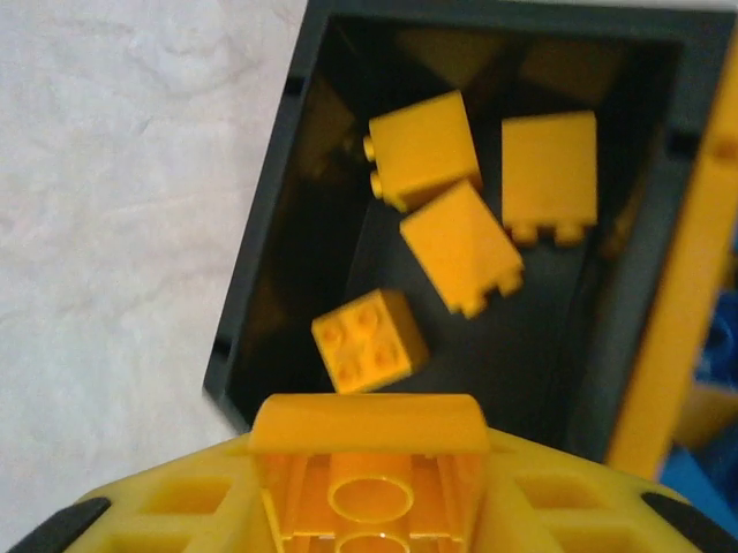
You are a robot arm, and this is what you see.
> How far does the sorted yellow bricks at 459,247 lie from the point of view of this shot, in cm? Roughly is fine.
Looks like 17 cm.
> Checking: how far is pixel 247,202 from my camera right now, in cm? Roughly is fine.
I'd say 24 cm.
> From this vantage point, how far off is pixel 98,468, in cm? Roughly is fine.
Pixel 98,468 sits about 27 cm away.
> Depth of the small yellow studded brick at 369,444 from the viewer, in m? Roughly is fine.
It's about 0.06 m away.
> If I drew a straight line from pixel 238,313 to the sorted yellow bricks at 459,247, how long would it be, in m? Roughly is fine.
Looks like 0.08 m.
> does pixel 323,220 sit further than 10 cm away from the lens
yes
